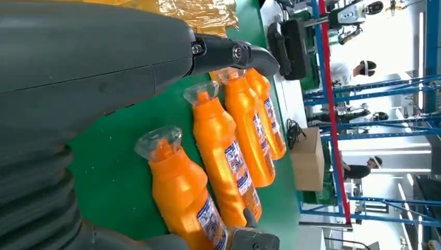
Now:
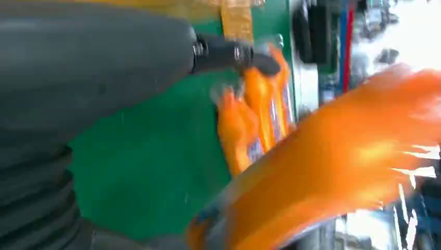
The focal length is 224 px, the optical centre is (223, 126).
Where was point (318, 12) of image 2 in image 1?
[291, 28]
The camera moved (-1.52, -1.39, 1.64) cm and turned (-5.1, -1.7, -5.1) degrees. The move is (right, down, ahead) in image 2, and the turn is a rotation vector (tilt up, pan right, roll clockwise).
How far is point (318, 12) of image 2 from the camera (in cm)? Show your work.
Match in image 1: (291, 28)
Lens distortion: small
Without the rotation = (291, 28) rotated by (5.1, 1.7, 5.1) degrees = (311, 9)
Disparity in x = 311 - 318 = -7 px, too small to triangulate
Estimated depth ≈ 69.5 cm
